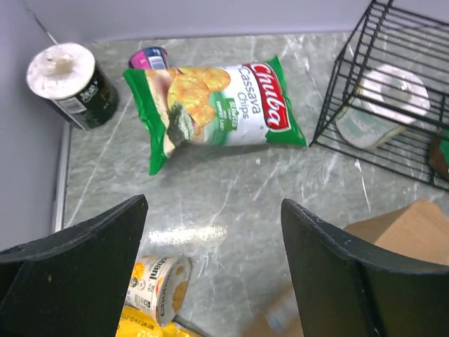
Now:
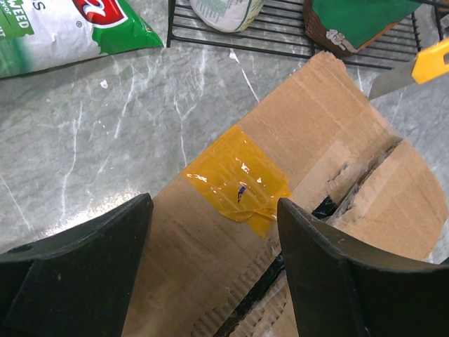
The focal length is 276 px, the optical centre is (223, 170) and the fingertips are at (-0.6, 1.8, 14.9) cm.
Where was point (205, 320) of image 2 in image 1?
out of view
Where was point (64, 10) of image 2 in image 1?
[257, 119]
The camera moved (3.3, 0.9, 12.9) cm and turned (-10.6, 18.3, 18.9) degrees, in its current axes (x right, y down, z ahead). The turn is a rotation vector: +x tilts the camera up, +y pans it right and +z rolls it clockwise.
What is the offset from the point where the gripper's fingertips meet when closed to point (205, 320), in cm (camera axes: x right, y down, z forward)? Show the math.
Same point in image 1: out of view, so can't triangulate
Depth ≈ 14.9 cm
Right of the camera = (x - centre x) * depth / focal length = (205 - 223) * 14.9 / 276 = -1.0 cm
Down from the camera = (y - centre y) * depth / focal length = (320 - 170) * 14.9 / 276 = 8.1 cm
Offset = (right, down, depth) - fingertips = (-1.0, 8.1, 14.9) - (-0.6, 1.8, 14.9) = (-0.4, 6.3, 0.0) cm
Would closing now pinch that exact spot? no
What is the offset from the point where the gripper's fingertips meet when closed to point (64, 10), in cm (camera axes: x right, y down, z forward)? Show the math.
Same point in image 1: (257, 119)
Lens distortion: small
Without the rotation = (257, 119) rotated by (10.6, -18.3, -18.9) degrees = (140, 68)
Disparity in x = 140 - 64 = 76 px
Pixels from centre = 140 - 223 = -83 px
Depth = (focal length * move right - pixels from centre * move ahead) / disparity = (276 * 3.3 - (-83) * 12.9) / 76 = (910.8 - (-1070.7)) / 76 = 1981.5 / 76 = 26.1 cm
Right of the camera ≈ -15.3 cm
Down from the camera ≈ -15.4 cm
Offset = (right, down, depth) - fingertips = (-15.3, -15.4, 26.1) - (-0.6, 1.8, 14.9) = (-14.7, -17.2, 11.2) cm
Would closing now pinch that exact spot? no
